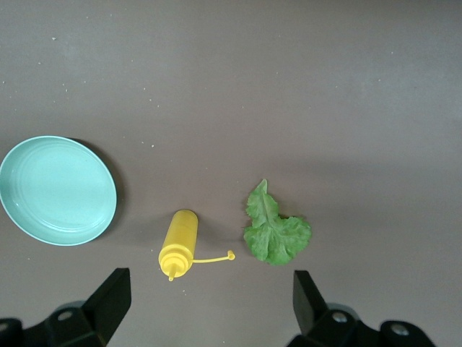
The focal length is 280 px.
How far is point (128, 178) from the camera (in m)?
0.499
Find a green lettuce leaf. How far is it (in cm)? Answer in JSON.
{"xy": [275, 238], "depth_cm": 52.1}
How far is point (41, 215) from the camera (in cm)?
50.7
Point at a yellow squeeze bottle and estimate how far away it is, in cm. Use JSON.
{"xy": [177, 259], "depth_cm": 37.5}
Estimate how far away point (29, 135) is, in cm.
47.5
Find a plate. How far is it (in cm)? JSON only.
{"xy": [58, 194], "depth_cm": 50.0}
